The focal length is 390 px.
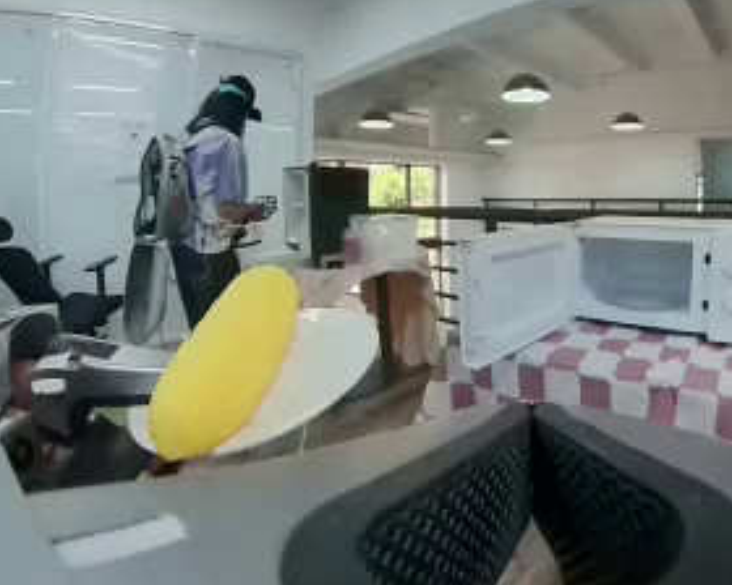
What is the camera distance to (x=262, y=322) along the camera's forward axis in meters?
0.25

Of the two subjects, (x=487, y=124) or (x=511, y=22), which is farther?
(x=487, y=124)

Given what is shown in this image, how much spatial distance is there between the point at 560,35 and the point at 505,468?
5549 millimetres

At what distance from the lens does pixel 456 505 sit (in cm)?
8.7

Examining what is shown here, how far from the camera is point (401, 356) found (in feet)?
8.40

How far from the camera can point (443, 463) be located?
0.289 feet

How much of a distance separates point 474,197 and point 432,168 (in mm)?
774

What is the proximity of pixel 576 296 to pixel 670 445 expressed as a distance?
906mm

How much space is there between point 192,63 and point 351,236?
2.20 m

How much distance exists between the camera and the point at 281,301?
26.5 cm

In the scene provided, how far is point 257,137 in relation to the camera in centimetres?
337.1

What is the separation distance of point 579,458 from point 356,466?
51mm

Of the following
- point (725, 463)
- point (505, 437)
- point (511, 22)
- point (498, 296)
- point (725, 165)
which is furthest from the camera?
point (725, 165)

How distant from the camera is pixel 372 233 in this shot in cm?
196.1

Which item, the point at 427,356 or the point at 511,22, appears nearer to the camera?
the point at 511,22

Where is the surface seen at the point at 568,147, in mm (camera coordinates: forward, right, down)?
(5034, 2900, -2126)

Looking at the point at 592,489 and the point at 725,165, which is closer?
the point at 592,489

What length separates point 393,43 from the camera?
2.56 meters

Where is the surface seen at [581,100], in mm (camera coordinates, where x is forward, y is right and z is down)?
(4814, 3079, -2871)

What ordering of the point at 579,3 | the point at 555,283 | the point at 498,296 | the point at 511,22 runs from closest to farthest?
the point at 498,296 < the point at 555,283 < the point at 579,3 < the point at 511,22

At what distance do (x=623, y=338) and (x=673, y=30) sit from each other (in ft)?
16.94

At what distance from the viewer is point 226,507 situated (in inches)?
3.19

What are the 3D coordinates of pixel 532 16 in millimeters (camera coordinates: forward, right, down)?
(1729, 820, -1543)
